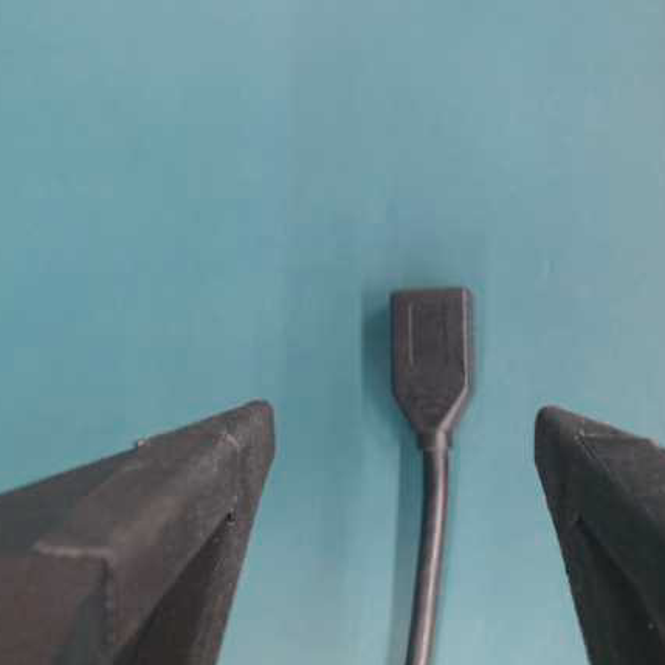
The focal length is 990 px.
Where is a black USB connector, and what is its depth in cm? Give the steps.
Position in the image: (433, 318)
Endpoints: (432, 289), (432, 636)
Span in pixels = 636 - 289 = 347 px
True span ≈ 7.5 cm
Distance = focal length * true span / span in pixels = 990 * 7.5 / 347 = 21.4 cm
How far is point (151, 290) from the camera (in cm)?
22.5
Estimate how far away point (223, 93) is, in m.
0.227
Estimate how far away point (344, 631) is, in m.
0.216
